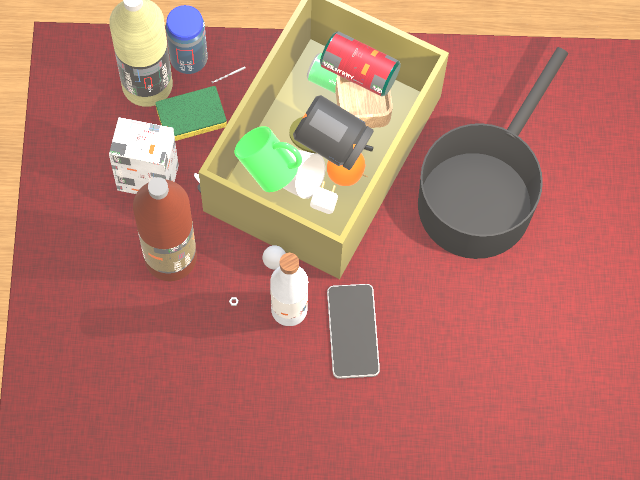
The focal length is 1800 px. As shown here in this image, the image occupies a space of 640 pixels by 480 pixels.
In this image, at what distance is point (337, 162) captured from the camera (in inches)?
115.27

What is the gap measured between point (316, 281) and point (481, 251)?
0.279 metres

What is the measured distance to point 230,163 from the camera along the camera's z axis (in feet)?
9.900

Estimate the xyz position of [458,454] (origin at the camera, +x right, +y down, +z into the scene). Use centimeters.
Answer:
(22.3, 34.6, 289.8)

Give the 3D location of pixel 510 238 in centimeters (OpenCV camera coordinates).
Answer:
(31.3, -0.2, 295.8)

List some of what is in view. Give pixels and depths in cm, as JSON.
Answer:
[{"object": "box", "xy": [142, 154], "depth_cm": 290.0}, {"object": "sponge", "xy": [192, 113], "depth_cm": 307.2}]

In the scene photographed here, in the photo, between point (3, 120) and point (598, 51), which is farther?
point (3, 120)

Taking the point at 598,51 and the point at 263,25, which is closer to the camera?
the point at 598,51

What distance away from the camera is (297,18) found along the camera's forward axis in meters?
2.982

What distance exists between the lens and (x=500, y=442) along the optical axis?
2906mm

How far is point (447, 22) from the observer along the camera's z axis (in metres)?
4.173

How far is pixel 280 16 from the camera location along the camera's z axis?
13.686 ft

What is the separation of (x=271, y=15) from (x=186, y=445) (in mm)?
1538

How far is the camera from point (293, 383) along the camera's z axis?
293.5 cm

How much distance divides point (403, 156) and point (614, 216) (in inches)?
14.67

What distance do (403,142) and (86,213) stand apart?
0.549 meters

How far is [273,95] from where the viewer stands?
3.083 m
